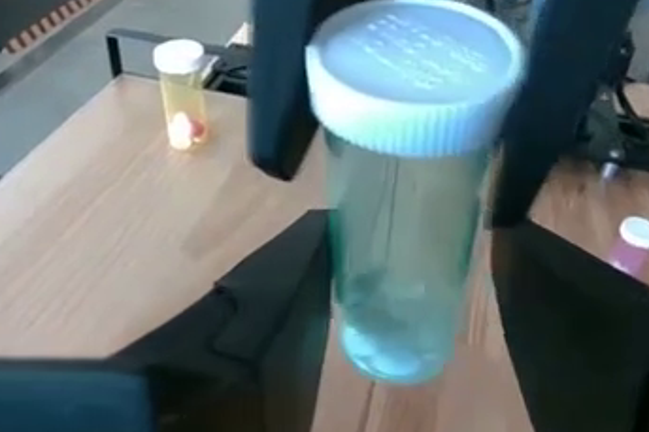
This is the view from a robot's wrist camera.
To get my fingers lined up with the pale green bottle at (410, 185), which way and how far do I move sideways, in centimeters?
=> 0.4 centimeters left.
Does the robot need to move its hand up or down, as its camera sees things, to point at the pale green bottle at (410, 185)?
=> Up.
